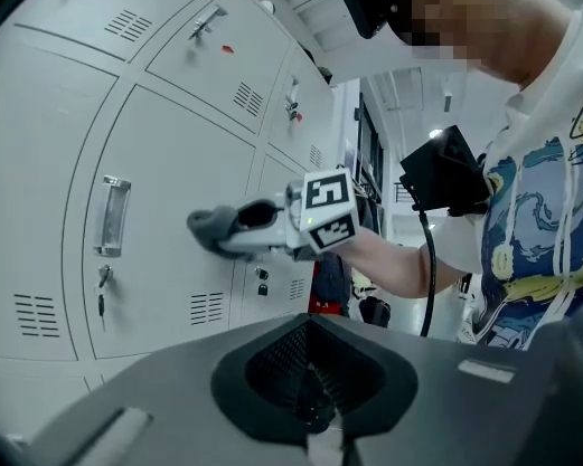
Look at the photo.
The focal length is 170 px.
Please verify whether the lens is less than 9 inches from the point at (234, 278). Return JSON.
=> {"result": false}
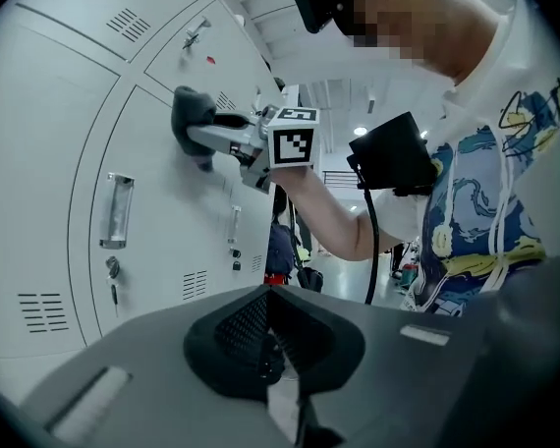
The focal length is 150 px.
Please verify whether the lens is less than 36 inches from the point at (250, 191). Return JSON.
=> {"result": true}
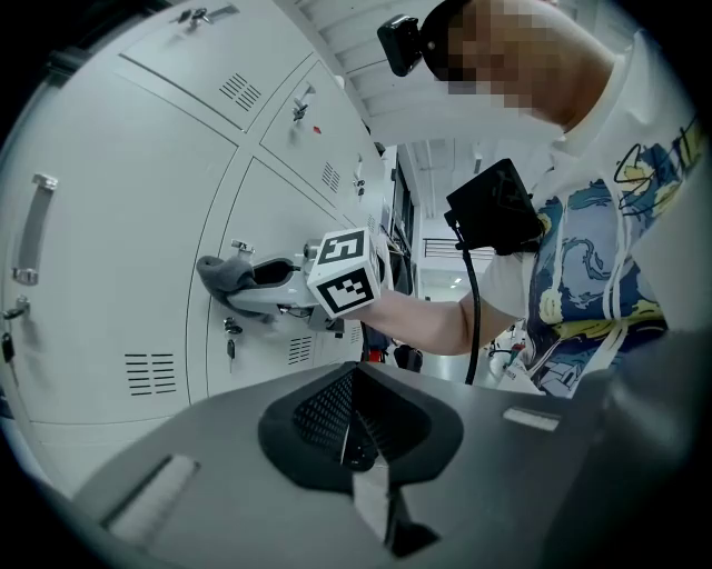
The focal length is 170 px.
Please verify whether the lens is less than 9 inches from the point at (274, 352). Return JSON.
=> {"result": false}
